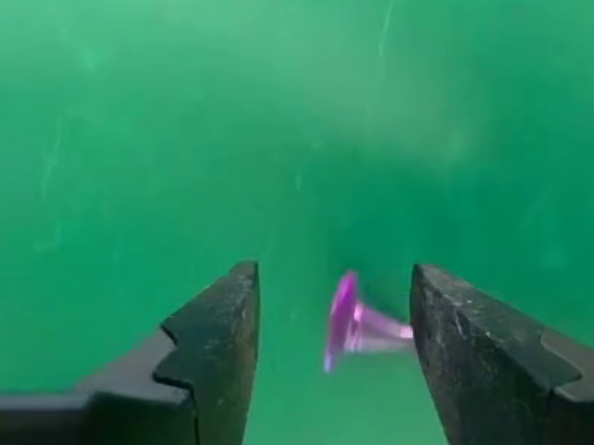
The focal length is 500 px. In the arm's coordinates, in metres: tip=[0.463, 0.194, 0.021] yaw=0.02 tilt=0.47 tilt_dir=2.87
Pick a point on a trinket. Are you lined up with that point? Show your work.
Trinket: at (358, 326)
Going straight down, the gripper lands at: (370, 271)
Error right in the image ~ -0.002 m
Error up in the image ~ -0.015 m
Image right, in the arm's axes = (cos(yaw), sin(yaw)) = (cos(0.02), sin(0.02)) = (1.000, 0.020)
Image up, in the arm's axes = (-sin(yaw), cos(yaw)) = (-0.020, 1.000)
Move = error right * image right + error up * image up = -0.002 * (1.000, 0.020) + (-0.015) * (-0.020, 1.000) = (-0.002, -0.015) m
Target = tip + move = (0.463, 0.194) + (-0.002, -0.015) = (0.461, 0.179) m
Length of the move = sqrt((-0.002)**2 + (-0.015)**2) = 0.015 m
Lined up (within 0.02 m)? 0.015 < 0.02, so yes
